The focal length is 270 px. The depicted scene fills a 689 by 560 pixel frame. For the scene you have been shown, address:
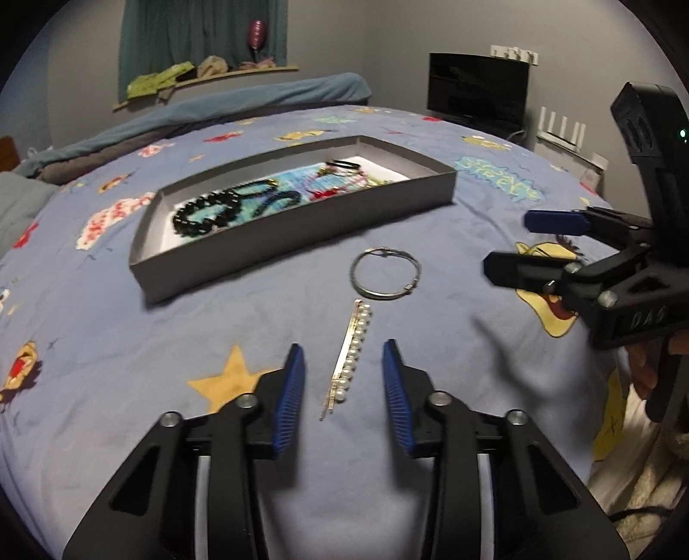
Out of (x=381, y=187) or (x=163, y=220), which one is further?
(x=163, y=220)

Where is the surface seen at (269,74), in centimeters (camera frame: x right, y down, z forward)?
(-64.2, -180.3, 168.4)

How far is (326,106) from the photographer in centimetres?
105.0

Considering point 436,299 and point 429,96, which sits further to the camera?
point 429,96

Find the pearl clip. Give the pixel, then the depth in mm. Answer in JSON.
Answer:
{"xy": [349, 361], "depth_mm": 127}

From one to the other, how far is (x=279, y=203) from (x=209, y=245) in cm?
11.9

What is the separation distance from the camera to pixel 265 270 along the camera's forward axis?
0.578 feet

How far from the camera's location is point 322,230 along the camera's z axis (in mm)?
194

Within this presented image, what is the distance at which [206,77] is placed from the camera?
56.53 inches

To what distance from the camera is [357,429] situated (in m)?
0.107

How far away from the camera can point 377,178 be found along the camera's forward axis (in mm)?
296

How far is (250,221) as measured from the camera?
6.35 inches

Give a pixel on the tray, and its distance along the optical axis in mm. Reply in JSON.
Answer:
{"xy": [296, 232], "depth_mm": 184}

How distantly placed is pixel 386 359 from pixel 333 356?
0.028 meters

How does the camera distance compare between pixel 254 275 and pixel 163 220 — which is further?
pixel 163 220

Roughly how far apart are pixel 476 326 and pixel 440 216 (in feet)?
0.399

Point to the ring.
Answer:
[385, 274]

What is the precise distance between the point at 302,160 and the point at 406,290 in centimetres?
26.6

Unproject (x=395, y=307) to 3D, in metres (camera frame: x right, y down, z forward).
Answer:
(0.029, 0.013, 0.149)

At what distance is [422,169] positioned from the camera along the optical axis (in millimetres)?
271
